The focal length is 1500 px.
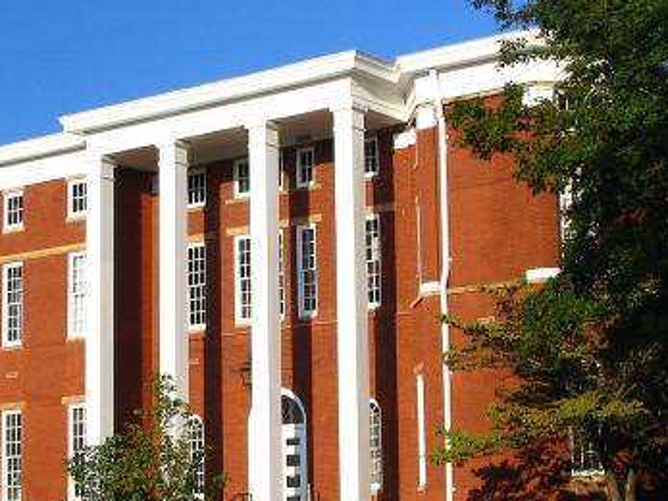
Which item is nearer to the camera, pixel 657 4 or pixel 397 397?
pixel 657 4

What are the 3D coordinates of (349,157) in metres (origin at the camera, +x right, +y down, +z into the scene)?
(0.38, -2.35, 37.91)

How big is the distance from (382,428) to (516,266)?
6588mm

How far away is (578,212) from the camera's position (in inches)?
938

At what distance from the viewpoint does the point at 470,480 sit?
3544 cm

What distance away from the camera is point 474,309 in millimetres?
36012

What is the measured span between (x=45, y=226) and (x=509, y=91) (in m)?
24.6

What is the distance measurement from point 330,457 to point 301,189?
7528 mm

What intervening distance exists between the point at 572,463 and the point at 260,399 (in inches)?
329

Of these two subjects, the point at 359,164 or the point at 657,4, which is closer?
the point at 657,4

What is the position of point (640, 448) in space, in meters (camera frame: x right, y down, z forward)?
(6.51, 4.20, 32.11)

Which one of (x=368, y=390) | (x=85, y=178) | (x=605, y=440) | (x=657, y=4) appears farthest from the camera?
(x=85, y=178)

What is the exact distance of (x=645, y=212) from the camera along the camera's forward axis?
23441 mm

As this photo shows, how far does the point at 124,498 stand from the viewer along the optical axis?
30590mm

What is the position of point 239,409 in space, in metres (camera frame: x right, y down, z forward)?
(-2.68, 4.51, 42.56)

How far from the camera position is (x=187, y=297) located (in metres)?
41.4

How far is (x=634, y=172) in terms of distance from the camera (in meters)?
22.4

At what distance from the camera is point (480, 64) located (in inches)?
1445

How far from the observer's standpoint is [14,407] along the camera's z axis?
151 ft

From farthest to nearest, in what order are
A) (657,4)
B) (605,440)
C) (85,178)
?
(85,178) → (605,440) → (657,4)

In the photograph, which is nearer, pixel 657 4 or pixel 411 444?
pixel 657 4

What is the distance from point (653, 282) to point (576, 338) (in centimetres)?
883

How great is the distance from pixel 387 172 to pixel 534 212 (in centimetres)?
586
